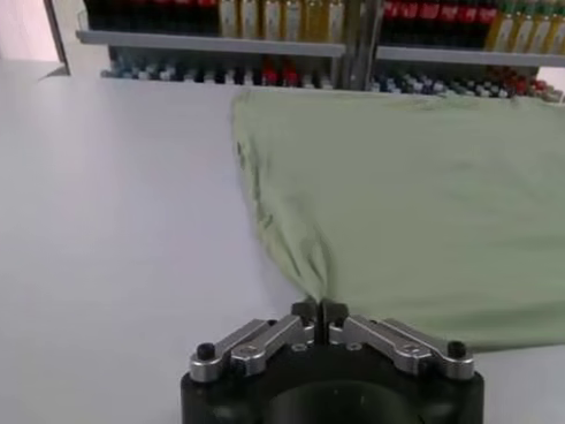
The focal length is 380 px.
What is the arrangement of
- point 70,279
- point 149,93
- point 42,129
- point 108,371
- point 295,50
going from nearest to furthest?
point 108,371, point 70,279, point 42,129, point 149,93, point 295,50

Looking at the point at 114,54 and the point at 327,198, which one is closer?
the point at 327,198

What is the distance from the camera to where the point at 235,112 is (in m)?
0.483

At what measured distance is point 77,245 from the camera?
0.889 ft

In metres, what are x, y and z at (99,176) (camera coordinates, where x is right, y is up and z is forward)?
(-0.164, 0.032, 0.347)

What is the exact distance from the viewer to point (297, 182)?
35.9cm

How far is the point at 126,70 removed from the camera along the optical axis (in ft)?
4.403

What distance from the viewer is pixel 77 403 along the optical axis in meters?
0.183

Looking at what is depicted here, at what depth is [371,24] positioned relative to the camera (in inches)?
45.87

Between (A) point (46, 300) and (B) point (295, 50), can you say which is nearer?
(A) point (46, 300)

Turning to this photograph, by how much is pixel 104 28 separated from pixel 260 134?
3.383 feet

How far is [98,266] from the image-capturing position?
255 mm

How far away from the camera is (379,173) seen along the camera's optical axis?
1.257 ft

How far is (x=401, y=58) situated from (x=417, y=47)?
6.1 cm

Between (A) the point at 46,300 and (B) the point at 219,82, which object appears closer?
(A) the point at 46,300

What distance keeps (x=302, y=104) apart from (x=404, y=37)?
1008 mm

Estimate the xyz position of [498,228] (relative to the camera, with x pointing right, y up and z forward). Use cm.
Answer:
(19.0, -1.5, 32.1)

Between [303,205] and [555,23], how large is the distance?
4.895 feet

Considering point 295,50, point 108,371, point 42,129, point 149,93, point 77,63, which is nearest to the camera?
point 108,371

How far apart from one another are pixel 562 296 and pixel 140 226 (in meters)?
0.319

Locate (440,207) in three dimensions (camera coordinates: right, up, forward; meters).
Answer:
(0.146, 0.004, 0.342)

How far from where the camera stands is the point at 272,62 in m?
1.436

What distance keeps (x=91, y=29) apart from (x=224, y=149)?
1.059 meters
